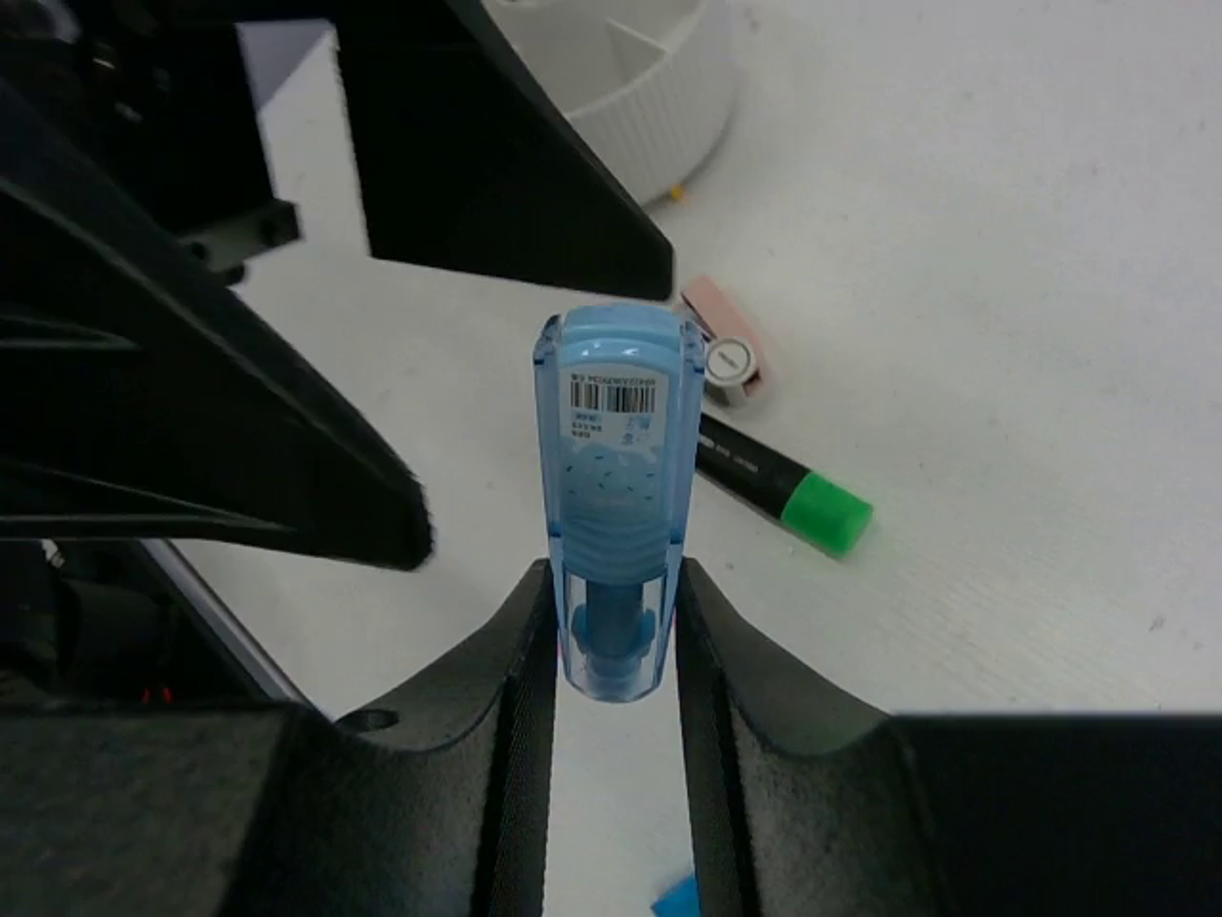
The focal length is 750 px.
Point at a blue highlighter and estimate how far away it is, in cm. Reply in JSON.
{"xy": [617, 367], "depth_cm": 11.3}
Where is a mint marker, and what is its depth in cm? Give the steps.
Location: (783, 488)
Edge pixels: (761, 510), (791, 459)
Size in pixels = √((791 − 761)² + (510 − 459)²) = 59 px
Real size ≈ 2.7 cm
Depth = focal length × real size ÷ size in pixels = 750 × 2.7 ÷ 59 = 34.3 cm
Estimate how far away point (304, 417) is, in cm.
8.0
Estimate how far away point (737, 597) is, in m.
0.34
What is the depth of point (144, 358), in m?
0.08
